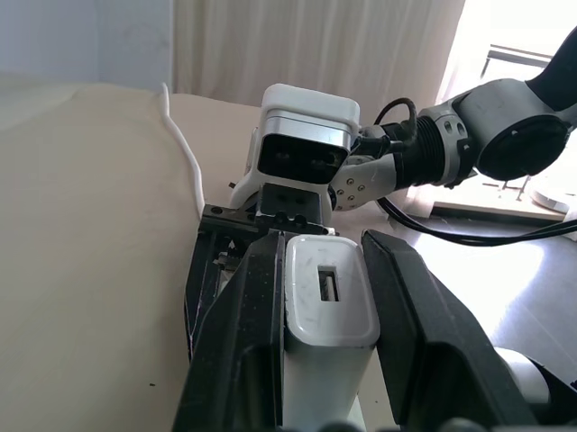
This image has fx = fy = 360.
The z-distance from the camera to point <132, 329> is 7 inches.
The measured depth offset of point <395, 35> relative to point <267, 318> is 52 inches.
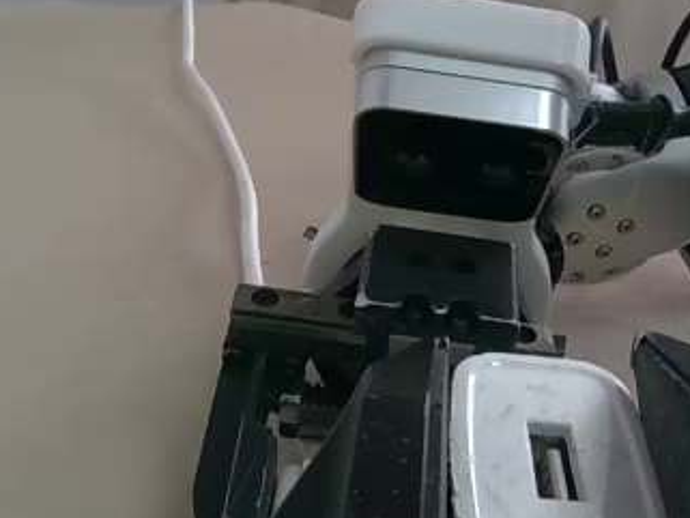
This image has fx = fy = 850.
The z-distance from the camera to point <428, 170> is 7 inches.
